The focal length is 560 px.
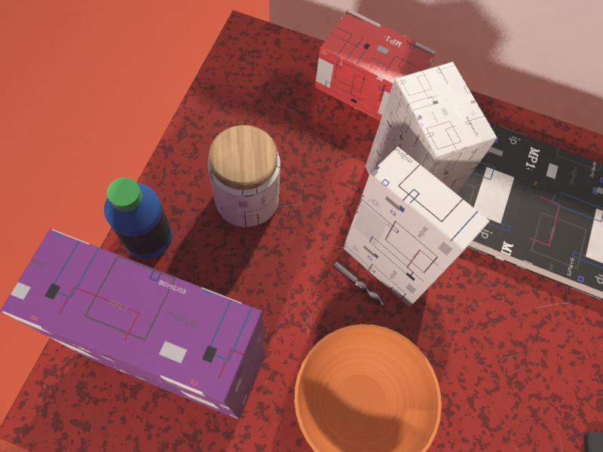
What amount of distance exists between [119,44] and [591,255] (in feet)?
5.233

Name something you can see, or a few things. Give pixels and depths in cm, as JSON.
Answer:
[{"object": "box", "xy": [142, 322], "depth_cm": 39.0}, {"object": "bowl", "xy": [367, 393], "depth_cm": 57.8}, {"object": "bottle", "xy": [137, 218], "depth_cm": 54.3}, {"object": "jar", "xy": [244, 175], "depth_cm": 54.8}]

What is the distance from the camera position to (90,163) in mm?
1619

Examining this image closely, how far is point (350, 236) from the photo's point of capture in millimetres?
602

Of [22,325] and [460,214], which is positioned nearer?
[460,214]

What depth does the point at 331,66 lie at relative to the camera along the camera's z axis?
0.671 metres

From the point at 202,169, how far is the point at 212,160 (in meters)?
0.123

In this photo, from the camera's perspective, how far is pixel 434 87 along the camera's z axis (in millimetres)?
521

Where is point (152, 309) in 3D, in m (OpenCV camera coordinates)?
(-0.105, 0.059, 0.394)

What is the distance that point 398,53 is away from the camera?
2.147 feet

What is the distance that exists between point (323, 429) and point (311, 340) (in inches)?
3.64

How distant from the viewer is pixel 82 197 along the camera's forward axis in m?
1.576

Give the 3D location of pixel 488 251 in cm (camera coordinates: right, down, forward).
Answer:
(21.7, 2.9, 64.3)

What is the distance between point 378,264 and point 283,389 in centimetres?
16.6

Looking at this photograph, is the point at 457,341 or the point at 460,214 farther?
the point at 457,341

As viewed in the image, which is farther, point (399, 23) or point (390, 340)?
point (399, 23)

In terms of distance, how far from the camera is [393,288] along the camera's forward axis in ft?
2.023

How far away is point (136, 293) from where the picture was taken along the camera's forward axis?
397 mm
